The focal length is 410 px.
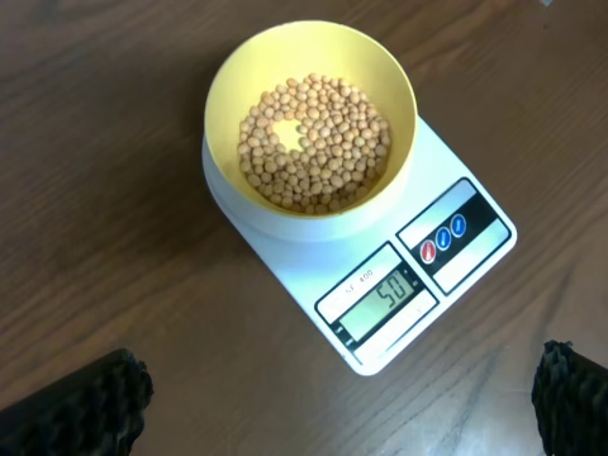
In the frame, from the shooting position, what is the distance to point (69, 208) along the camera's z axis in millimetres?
314

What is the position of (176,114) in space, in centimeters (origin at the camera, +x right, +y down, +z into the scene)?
(-9.7, -8.7, 32.7)

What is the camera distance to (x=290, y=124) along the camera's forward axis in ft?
0.90

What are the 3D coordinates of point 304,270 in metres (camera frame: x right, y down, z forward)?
(0.001, 0.028, 0.273)

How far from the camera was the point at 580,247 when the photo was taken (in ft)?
0.95

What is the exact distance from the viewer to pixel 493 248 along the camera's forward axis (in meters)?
0.28

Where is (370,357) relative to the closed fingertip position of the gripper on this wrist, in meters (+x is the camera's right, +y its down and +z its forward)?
(0.035, 0.051, 0.171)

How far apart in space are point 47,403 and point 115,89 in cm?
31.3

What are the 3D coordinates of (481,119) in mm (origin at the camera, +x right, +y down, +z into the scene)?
(142, -86, 315)

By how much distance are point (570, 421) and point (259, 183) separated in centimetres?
20.6

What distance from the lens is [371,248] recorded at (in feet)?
0.90

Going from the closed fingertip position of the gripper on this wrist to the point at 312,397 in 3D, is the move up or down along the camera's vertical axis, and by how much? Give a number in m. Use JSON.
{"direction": "down", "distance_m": 0.080}

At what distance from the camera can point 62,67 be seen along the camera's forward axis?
33.9cm

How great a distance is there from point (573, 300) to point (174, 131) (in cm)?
32.4

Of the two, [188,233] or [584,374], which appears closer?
[584,374]

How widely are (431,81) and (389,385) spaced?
0.23 metres

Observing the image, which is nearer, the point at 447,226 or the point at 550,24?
the point at 447,226

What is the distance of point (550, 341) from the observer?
0.910 feet

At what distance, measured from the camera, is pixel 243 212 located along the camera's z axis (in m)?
0.25

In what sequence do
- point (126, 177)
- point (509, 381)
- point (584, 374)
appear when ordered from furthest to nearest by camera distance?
point (126, 177) → point (509, 381) → point (584, 374)

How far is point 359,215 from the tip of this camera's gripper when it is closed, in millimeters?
145

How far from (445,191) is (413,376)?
13.0 centimetres

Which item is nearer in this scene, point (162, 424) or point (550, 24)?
point (162, 424)

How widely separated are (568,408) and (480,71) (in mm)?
308

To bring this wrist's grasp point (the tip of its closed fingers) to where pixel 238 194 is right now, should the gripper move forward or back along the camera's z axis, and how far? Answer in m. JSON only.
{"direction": "forward", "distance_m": 0.136}

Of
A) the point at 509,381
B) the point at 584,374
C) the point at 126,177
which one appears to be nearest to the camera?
the point at 584,374

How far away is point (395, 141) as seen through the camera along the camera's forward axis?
253 mm
